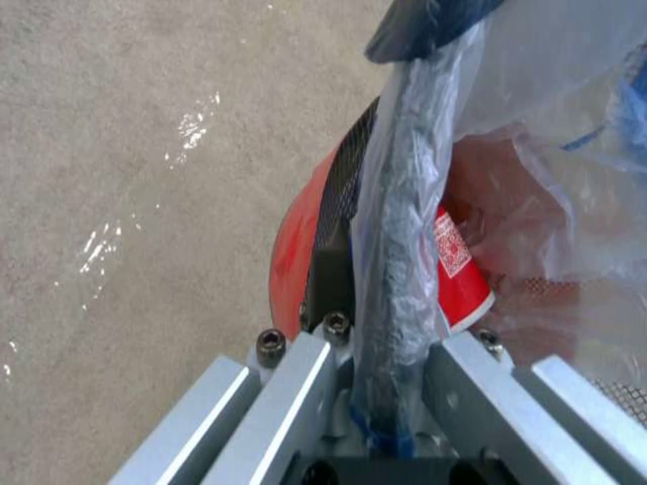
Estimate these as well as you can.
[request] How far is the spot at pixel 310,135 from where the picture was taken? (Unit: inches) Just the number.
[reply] 21.1
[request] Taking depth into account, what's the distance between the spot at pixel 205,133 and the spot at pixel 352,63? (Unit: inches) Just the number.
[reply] 11.6
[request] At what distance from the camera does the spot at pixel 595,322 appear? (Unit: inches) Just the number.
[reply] 7.4
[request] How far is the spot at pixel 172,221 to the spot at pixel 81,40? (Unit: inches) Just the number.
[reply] 9.3
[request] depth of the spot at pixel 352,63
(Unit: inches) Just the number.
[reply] 24.2
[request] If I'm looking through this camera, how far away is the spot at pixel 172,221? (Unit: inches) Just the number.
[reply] 16.8
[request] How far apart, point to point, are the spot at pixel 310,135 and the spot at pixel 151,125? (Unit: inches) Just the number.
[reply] 9.1
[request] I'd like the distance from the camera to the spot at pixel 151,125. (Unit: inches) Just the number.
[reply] 17.8
